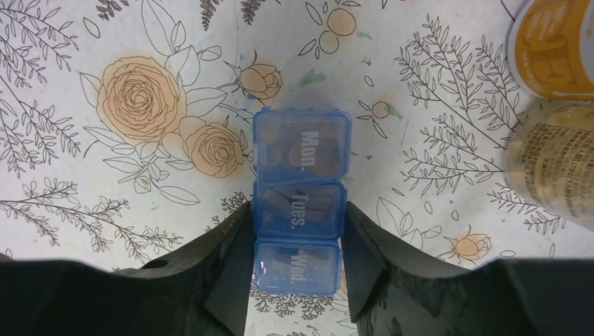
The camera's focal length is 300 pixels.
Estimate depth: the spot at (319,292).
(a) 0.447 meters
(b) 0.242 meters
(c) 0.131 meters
(c) 0.131 meters
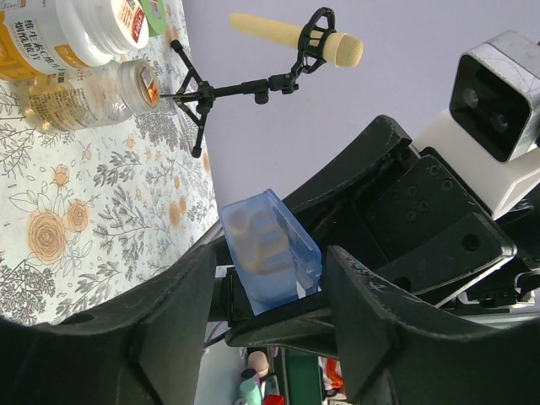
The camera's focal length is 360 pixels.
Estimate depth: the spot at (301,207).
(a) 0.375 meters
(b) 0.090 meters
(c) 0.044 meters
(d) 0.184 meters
(d) 0.184 meters
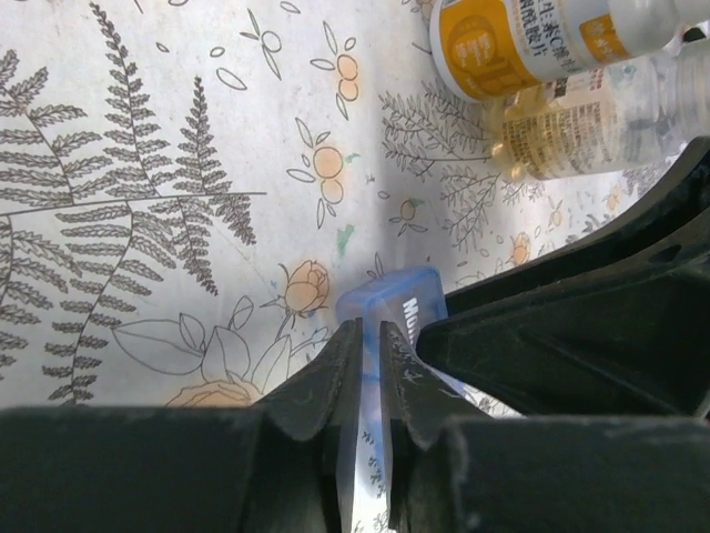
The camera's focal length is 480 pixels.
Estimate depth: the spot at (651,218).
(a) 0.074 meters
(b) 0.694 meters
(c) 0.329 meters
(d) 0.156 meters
(d) 0.156 meters
